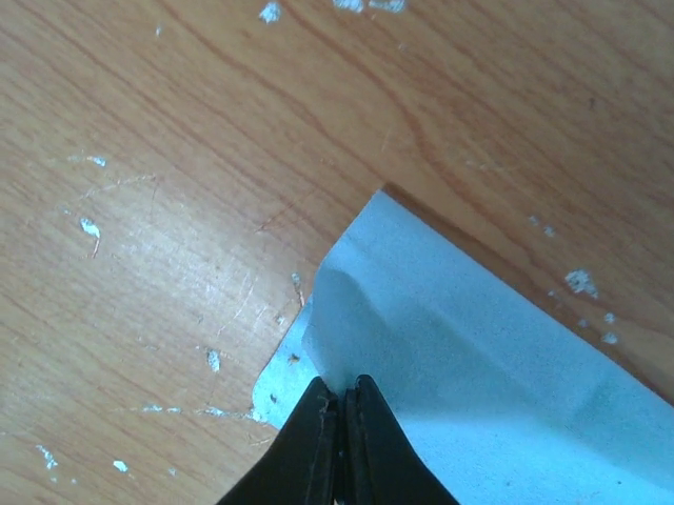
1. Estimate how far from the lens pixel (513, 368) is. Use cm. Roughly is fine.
Roughly 10 centimetres.
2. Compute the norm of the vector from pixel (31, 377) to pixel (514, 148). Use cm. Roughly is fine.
Roughly 15 centimetres.
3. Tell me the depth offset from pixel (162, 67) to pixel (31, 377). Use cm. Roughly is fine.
Roughly 3 centimetres.
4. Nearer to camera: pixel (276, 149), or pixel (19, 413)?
Pixel (276, 149).
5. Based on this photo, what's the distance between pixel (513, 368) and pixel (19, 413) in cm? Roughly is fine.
Roughly 15 centimetres.
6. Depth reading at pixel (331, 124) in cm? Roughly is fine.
Roughly 9 centimetres.
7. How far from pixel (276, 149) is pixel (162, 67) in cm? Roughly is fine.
Roughly 3 centimetres.
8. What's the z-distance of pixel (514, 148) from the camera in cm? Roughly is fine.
Roughly 9 centimetres.
